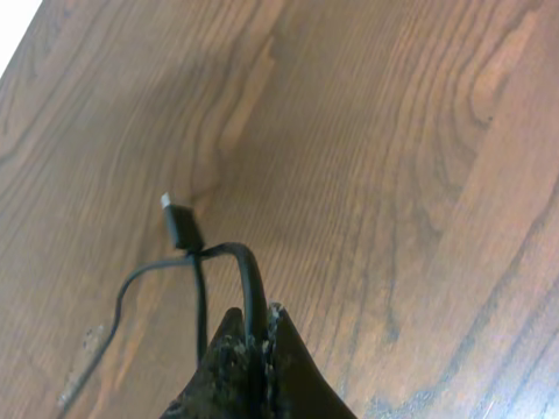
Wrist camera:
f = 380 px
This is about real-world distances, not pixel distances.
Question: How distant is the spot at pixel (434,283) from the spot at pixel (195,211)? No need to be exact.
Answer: Roughly 8 inches in a straight line.

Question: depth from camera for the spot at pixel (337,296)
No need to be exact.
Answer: 11 inches from the camera.

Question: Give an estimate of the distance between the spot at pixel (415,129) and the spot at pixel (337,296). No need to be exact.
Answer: Roughly 6 inches in a straight line.

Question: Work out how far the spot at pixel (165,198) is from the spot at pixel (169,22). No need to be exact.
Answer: ~8 inches

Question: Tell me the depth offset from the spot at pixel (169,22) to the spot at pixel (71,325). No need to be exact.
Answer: Close to -2 inches.

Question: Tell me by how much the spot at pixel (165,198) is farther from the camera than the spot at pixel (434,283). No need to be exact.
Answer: Roughly 3 inches.

